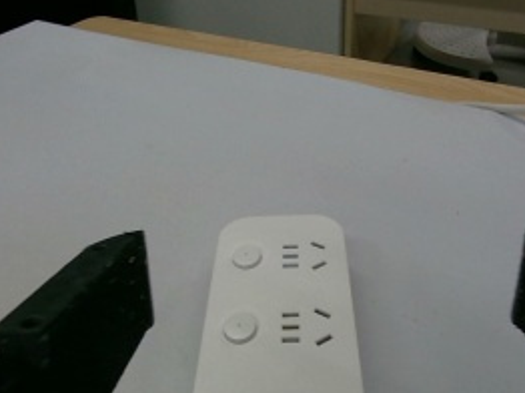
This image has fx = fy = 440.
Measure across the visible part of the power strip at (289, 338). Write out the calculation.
Real size: about 6.5 cm
Edge pixels: (203, 338), (355, 338)
Size in pixels = 355 - 203 = 152 px
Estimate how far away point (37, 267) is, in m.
0.26
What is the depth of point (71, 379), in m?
0.07
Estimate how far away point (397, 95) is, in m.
0.39
